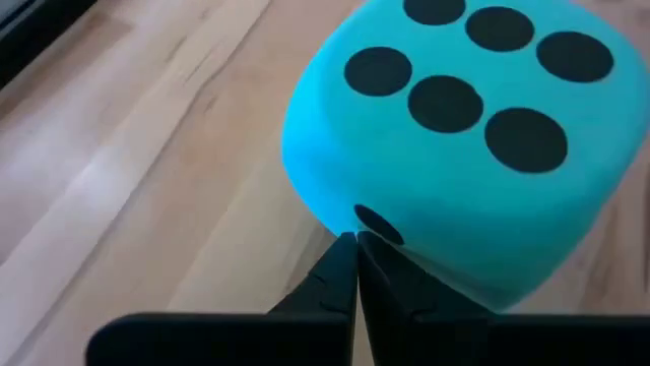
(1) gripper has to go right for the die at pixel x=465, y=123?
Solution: yes
